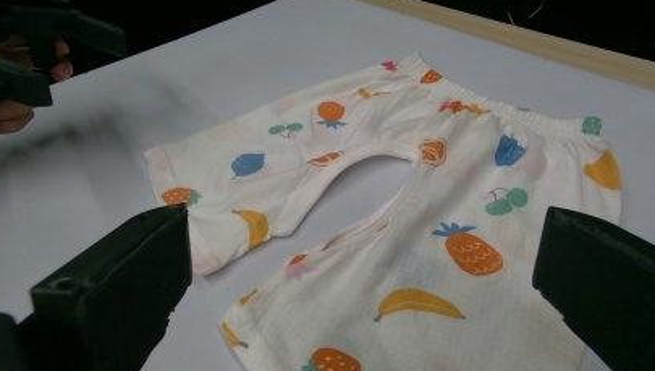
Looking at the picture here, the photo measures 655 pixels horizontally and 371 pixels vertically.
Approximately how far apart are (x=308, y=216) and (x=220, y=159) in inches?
4.12

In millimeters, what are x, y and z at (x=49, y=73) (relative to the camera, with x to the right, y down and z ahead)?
(-249, -100, 312)

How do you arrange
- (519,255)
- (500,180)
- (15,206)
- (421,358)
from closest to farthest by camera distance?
(421,358), (519,255), (500,180), (15,206)

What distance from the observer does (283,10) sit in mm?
536

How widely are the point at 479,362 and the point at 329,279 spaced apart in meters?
0.09

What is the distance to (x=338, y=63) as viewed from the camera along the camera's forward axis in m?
0.40

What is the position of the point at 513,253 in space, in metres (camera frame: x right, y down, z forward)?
(0.111, 0.040, 0.209)

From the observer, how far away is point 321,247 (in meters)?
0.22

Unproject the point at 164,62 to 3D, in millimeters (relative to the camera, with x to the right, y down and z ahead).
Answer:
(-213, -161, 457)

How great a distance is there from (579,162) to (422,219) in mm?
121

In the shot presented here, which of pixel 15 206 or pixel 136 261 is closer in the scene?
pixel 136 261

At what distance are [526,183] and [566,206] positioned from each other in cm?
2.8

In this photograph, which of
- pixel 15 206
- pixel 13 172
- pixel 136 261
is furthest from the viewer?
pixel 13 172

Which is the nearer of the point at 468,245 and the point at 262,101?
the point at 468,245

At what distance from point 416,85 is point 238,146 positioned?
0.18m

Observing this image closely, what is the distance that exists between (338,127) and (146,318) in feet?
0.86

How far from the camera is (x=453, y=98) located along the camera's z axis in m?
0.31

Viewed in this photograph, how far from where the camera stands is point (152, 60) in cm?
46.4

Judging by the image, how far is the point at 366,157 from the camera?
0.879 feet

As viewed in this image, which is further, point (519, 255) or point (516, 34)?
point (516, 34)

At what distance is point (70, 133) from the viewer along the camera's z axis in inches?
14.34

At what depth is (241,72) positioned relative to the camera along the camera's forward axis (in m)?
0.41

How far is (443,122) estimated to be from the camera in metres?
0.28
